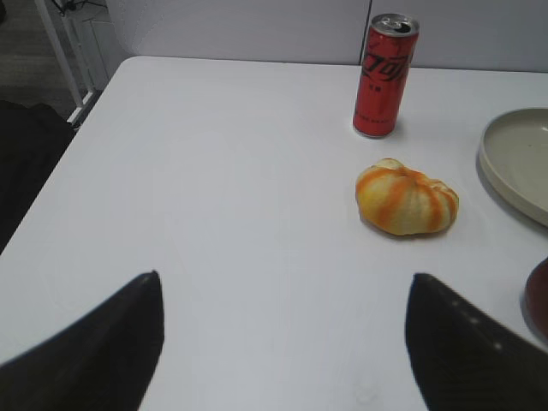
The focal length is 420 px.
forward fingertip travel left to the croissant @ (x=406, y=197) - 27.2 cm
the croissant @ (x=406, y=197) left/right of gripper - Right
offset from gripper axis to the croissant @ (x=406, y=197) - 11.9 cm right; 7.0 cm down
